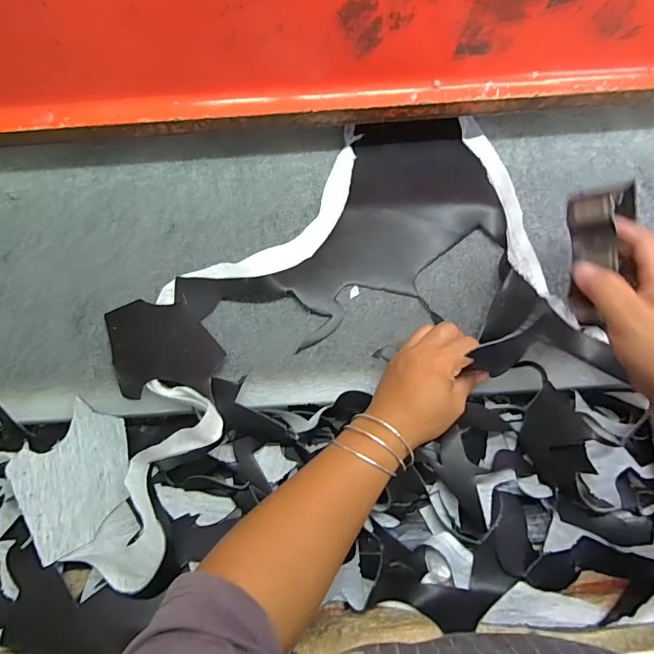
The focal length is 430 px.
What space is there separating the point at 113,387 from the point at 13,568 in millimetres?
175

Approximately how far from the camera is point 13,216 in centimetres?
49.4

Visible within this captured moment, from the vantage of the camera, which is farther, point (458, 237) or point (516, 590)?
point (458, 237)

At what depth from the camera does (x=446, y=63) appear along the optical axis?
440mm

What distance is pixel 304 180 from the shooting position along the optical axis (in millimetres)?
512

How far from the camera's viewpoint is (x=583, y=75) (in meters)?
0.468

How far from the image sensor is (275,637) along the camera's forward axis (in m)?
0.287

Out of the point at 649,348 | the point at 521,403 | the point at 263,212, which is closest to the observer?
the point at 649,348

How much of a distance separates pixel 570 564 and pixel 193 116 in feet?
1.898

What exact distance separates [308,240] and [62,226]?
28.1 cm

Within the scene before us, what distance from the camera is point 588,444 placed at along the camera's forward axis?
1.435 ft

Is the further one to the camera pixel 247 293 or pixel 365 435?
pixel 247 293

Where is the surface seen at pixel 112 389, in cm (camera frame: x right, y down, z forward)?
(-21.9, 6.4, 43.8)

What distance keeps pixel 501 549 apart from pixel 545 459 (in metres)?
0.098

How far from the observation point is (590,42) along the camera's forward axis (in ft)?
1.433

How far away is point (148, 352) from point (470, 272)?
35.6 cm

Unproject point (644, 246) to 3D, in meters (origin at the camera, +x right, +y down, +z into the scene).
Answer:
(0.239, -0.061, 0.323)

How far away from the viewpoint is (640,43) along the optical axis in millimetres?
444

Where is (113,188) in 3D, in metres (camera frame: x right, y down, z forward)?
(-0.250, -0.162, 0.505)

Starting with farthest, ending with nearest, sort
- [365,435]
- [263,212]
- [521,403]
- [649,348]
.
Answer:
[263,212]
[521,403]
[365,435]
[649,348]

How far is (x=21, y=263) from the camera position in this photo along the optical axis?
1.554ft

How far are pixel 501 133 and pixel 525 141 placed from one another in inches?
1.21

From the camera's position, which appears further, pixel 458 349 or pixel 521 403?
pixel 521 403
